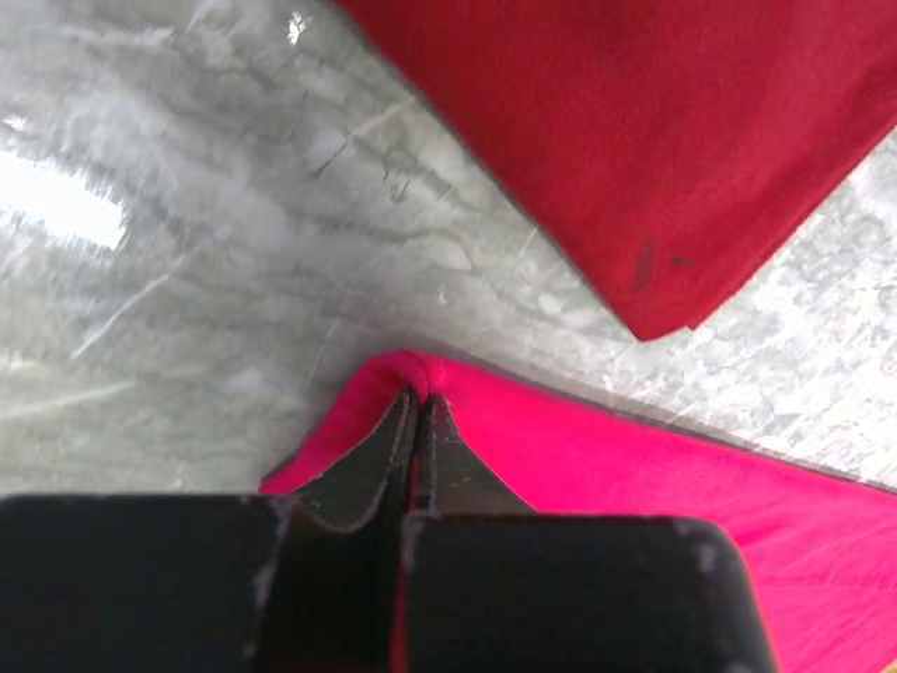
### What is the remaining forward travel for the fingers to reach the cloth at (670, 133)?
a. 70 millimeters b. 40 millimeters
b.

### Would you say the cloth at (670, 133) is left or right of the gripper?
a. right b. left
a.

